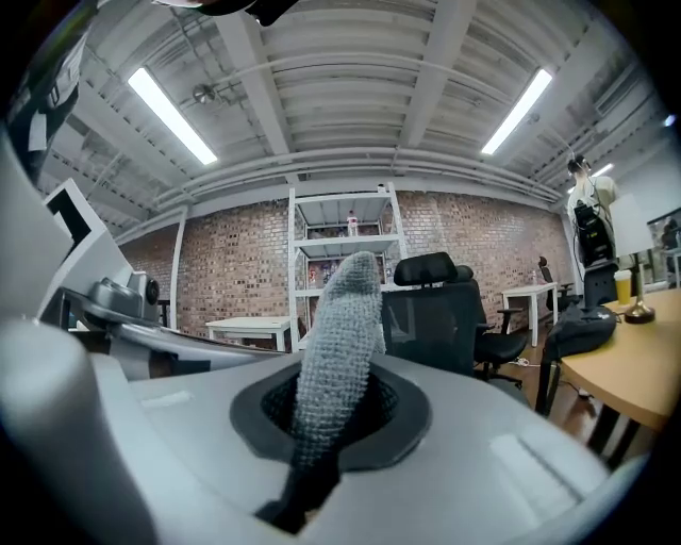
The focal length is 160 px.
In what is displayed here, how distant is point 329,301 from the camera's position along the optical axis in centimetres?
8.9

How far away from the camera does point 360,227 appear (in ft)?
6.668

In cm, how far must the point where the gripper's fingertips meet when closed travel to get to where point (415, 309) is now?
82.5

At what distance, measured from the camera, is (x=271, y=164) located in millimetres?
1834

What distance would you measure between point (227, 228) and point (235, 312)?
1.218 m

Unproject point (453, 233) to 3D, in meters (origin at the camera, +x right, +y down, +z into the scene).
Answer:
(1.693, -0.513, 2.034)

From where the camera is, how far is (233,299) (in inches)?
74.52

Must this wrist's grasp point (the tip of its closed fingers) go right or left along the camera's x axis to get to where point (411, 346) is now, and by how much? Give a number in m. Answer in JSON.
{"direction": "right", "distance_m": 0.368}

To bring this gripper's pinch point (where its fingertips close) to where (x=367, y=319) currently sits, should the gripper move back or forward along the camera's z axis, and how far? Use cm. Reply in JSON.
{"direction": "back", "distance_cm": 2.5}

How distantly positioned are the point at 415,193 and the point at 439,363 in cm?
229.9

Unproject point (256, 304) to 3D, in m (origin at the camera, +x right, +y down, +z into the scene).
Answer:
(-1.030, 0.461, 1.881)

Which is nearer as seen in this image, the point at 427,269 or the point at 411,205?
the point at 427,269

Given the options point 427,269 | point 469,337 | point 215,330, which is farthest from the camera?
point 215,330

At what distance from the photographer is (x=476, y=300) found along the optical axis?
62.7 cm

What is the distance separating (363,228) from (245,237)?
161.6 cm

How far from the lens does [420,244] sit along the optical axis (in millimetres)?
2004

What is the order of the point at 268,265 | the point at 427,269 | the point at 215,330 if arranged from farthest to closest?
1. the point at 268,265
2. the point at 215,330
3. the point at 427,269

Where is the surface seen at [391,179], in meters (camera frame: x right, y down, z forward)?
(0.783, -1.328, 2.148)

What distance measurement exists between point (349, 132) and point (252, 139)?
1.262 metres

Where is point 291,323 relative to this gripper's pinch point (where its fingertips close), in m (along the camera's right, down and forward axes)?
(-0.372, 0.384, 1.115)

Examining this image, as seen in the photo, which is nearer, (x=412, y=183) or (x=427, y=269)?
(x=427, y=269)

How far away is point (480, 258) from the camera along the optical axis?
1972 mm

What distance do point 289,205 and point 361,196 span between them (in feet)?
2.175

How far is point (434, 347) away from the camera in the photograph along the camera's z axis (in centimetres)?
64.7

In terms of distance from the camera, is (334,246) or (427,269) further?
(334,246)

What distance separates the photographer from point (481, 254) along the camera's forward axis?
6.496 feet

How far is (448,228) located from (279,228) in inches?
94.43
